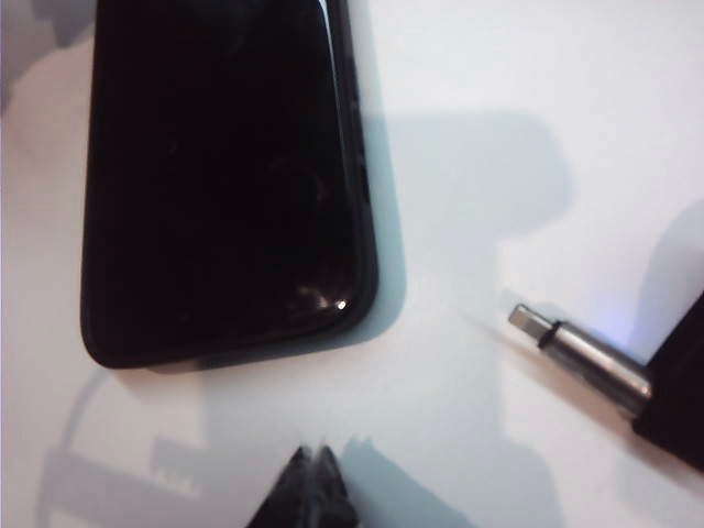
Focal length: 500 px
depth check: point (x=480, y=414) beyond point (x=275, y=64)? No
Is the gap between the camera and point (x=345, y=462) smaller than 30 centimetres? Yes
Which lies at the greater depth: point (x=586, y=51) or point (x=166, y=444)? Point (x=166, y=444)
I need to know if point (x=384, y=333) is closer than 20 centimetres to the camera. Yes
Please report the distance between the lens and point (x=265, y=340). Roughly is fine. 11 centimetres
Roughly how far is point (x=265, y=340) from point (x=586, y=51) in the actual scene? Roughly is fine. 9 centimetres
